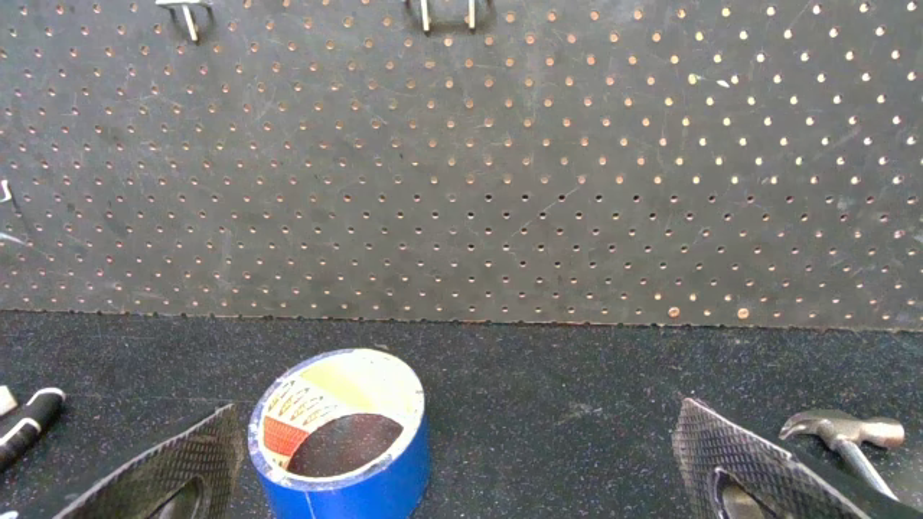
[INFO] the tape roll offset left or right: Left by 8cm
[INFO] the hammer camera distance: 26cm
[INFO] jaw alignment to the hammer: Right by 21cm, down by 13cm
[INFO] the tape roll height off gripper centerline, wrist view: Down by 16cm
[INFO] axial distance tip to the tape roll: 13cm
